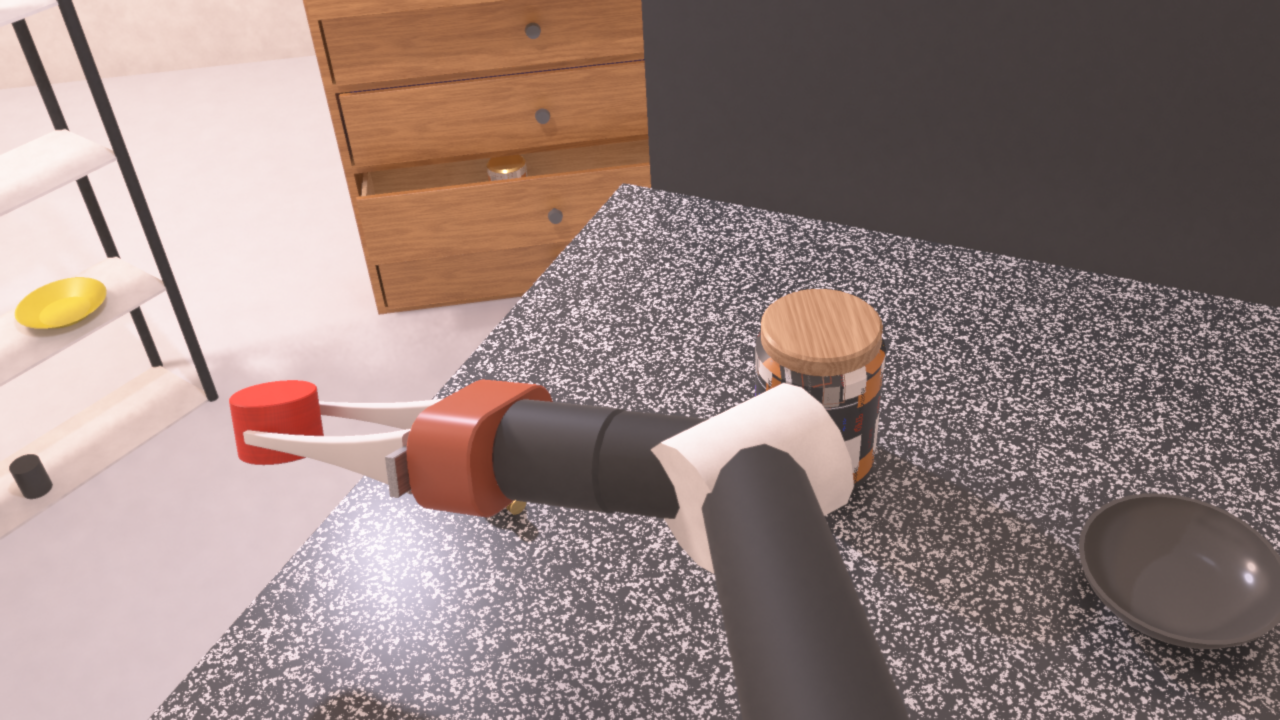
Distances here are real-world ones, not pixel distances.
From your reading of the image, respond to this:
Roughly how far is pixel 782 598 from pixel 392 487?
0.259 meters

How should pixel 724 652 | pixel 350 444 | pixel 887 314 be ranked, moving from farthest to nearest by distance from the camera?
1. pixel 887 314
2. pixel 724 652
3. pixel 350 444

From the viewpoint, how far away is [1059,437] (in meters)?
0.838

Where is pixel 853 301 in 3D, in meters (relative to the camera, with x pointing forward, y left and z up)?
(0.768, -0.142, 0.039)

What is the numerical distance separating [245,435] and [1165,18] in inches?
30.42

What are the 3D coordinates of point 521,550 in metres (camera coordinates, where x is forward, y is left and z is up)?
(0.780, 0.080, -0.129)

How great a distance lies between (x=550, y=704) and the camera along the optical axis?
0.684 meters

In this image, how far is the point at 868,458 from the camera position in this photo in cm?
79.3

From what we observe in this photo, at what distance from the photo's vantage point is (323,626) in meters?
0.738

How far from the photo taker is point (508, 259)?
7.428 feet

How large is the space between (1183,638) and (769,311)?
31.4 cm

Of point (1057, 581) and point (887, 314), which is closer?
point (1057, 581)

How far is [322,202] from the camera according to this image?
8.762 feet

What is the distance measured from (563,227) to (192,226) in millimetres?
995

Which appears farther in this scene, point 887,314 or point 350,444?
point 887,314

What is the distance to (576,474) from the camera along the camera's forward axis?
1.889 ft

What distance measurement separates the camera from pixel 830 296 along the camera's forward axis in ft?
2.538
